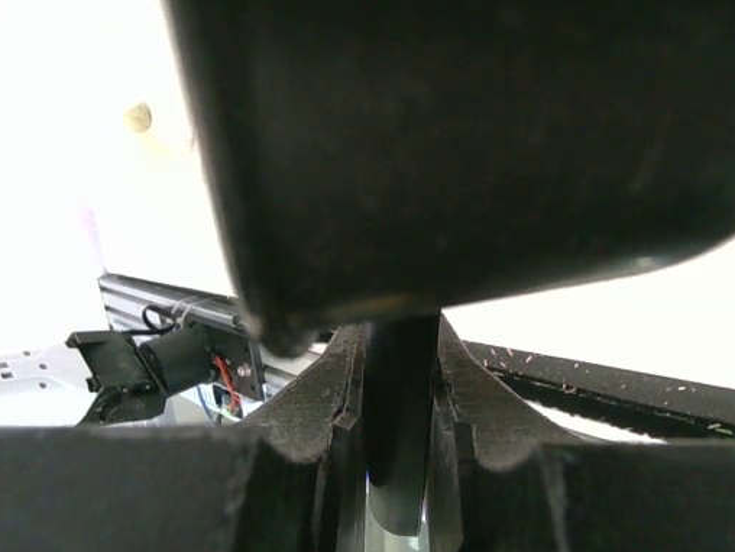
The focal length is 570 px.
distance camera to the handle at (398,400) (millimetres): 99
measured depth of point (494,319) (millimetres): 343
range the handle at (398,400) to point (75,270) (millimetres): 842
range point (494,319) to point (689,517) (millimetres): 318
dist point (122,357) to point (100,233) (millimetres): 316
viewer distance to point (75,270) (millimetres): 829
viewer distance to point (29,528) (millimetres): 32
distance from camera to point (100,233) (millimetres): 789
